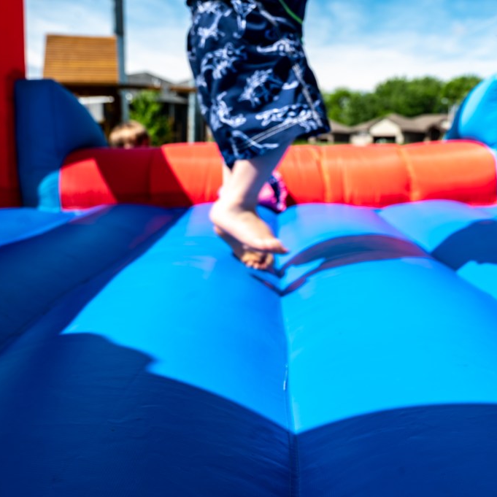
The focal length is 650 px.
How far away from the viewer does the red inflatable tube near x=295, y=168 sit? 205.5 centimeters
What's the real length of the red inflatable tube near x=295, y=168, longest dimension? 137.2 centimeters
